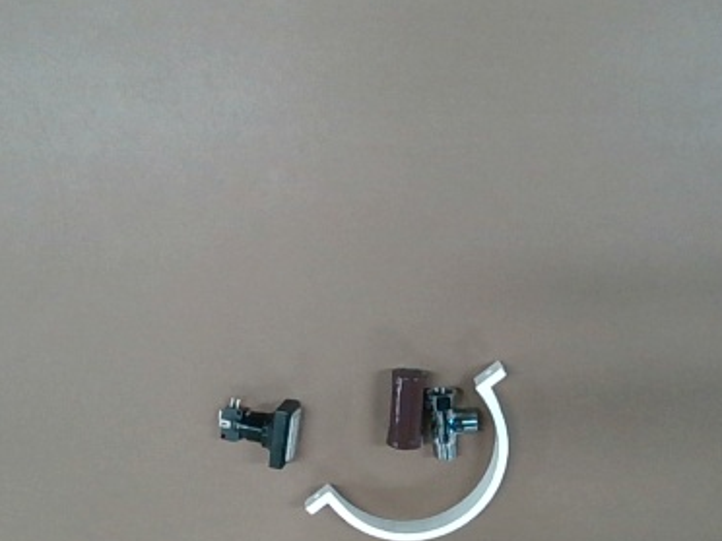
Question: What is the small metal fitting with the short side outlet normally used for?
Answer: Controlling or connecting water pipes

Question: Could you estimate how far the point seen at 270,431 is from the camera in cm? Number only.
Answer: 59

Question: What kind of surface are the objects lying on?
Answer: A plain, brownish-grey flat surface

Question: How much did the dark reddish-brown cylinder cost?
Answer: Can't tell from the photo

Question: What's the distance to the white C-shaped clip seen at 466,507 from the camera position in cm? Number only.
Answer: 60

